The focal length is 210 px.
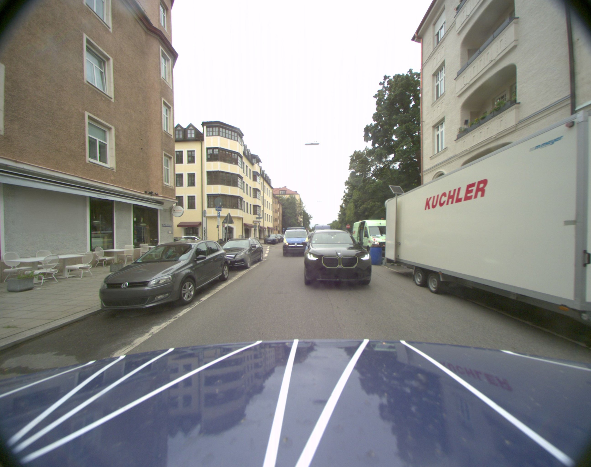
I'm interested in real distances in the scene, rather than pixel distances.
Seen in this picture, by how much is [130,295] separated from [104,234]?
876cm

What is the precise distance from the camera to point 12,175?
6.70m

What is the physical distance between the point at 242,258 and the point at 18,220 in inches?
287

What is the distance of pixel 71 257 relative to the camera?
27.4ft

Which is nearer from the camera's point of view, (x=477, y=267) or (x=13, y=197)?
(x=477, y=267)

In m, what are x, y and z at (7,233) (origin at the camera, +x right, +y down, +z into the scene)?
(-9.13, -0.08, 6.54)

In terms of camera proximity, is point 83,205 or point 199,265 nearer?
point 199,265

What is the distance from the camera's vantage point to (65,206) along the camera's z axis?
8081 millimetres

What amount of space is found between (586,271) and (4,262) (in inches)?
513

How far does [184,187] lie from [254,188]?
13.1 meters

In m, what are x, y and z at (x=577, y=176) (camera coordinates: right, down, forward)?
(3.24, -0.68, 2.39)

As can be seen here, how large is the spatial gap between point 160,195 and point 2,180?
22.1ft

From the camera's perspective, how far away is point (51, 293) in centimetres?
599

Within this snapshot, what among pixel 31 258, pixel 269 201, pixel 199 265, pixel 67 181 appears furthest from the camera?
pixel 269 201

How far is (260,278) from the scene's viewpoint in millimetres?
7947

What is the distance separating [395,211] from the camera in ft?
23.7

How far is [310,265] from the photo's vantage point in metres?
5.50

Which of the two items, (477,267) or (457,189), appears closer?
(477,267)

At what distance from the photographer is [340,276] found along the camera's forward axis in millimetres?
5493

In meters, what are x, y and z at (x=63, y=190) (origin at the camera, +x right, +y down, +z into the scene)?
(-8.80, -1.69, 7.84)

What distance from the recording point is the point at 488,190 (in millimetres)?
3572

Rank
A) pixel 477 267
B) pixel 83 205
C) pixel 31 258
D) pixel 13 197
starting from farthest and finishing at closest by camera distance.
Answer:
pixel 83 205, pixel 31 258, pixel 13 197, pixel 477 267

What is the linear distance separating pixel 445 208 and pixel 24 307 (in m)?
10.1
